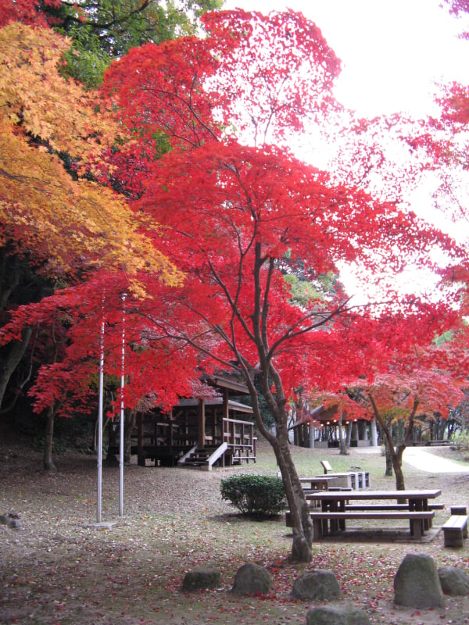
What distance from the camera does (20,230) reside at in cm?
930

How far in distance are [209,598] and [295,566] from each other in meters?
1.71

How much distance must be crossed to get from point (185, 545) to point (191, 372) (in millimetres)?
2760

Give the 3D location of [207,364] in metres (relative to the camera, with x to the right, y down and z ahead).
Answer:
(-0.55, 1.07, 11.38)

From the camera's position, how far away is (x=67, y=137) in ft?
18.2

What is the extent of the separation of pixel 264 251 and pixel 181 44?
296 centimetres

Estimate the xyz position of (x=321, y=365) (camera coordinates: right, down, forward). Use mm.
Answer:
(1322, 800, 8422)

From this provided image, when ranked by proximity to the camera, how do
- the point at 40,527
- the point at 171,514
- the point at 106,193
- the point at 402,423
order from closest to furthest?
the point at 106,193
the point at 40,527
the point at 171,514
the point at 402,423

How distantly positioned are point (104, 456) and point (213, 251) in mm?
18165

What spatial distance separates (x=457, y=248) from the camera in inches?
271

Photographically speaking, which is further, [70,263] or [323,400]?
[323,400]

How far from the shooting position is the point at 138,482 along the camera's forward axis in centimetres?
1650

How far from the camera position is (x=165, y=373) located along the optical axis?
343 inches

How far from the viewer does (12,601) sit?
17.7 feet

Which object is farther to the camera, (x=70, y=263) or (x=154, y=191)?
(x=70, y=263)

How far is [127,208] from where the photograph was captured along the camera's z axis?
6.35 metres

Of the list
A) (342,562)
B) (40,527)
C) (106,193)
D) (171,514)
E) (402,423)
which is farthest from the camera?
(402,423)

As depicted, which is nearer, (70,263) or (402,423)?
(70,263)

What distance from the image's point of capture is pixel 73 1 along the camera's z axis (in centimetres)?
1292

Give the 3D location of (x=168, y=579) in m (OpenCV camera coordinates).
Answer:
(-0.78, 3.13, 6.52)

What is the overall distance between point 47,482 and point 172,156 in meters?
11.8

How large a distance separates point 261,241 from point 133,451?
1929cm

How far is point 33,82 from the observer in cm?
478
